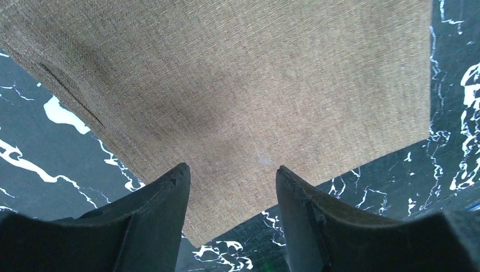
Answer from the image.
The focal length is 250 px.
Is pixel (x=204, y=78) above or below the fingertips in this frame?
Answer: Above.
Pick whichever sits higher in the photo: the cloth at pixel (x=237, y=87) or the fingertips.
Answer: The cloth at pixel (x=237, y=87).
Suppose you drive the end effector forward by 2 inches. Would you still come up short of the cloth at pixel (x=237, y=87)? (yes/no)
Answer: Yes.
